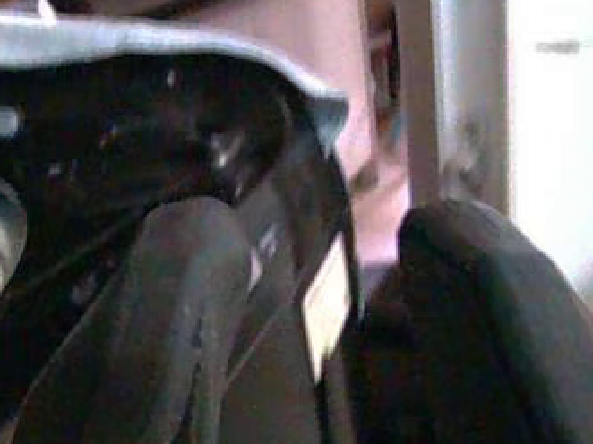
Question: Could you estimate how far the surface at x=11, y=68 is from the camera, in centimetres? Digits only.
Answer: 45.6

Question: what is distance of the surface at x=326, y=119 to the camera
Report lengths in centimetres. Digits only.
Answer: 37.0

Question: Say how far the surface at x=15, y=24 is from the surface at x=11, y=68. Report lengths in centimetres. Digits only.
Answer: 3.2

Question: Find the distance between the surface at x=15, y=24 and the camera. Report lengths in centimetres. Digits only.
Answer: 43.7

Question: How much is the distance from the surface at x=83, y=129 to the surface at x=251, y=124, in centimetres? Digits only.
Answer: 11.8

Question: What's the distance to the surface at x=83, y=129 from the camera position, in centimetres? Digits only.
Answer: 42.5

